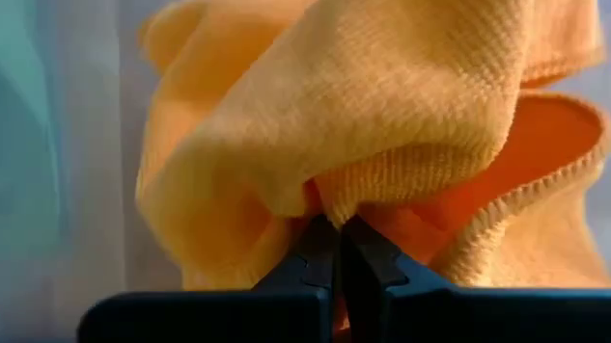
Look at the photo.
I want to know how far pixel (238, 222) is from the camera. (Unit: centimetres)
11.3cm.
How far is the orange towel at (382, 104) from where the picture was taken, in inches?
3.4in.
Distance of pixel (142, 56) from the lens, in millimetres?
207mm.
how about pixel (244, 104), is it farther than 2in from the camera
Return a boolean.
True
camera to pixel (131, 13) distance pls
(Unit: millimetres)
204mm.
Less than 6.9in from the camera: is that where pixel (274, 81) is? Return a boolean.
True
